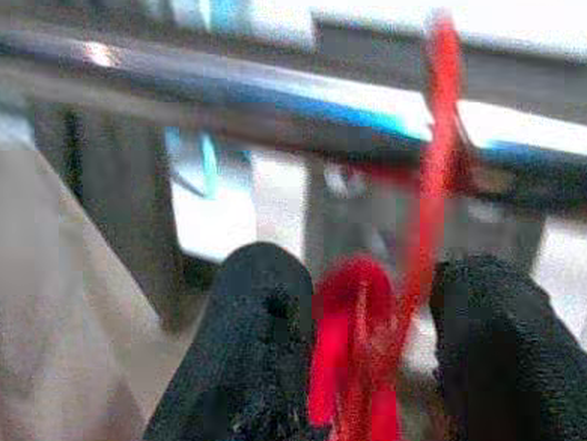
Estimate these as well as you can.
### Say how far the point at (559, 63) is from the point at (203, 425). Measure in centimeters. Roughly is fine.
46 centimeters

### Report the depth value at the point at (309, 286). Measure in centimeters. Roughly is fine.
9 centimeters

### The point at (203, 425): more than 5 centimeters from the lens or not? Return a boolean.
true

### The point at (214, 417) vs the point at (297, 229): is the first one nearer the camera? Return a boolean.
true

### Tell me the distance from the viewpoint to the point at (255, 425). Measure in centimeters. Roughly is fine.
6 centimeters

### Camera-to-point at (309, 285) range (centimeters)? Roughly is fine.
9 centimeters

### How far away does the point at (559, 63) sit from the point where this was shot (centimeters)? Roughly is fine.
44 centimeters

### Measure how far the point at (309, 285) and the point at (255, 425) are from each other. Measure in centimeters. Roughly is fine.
3 centimeters

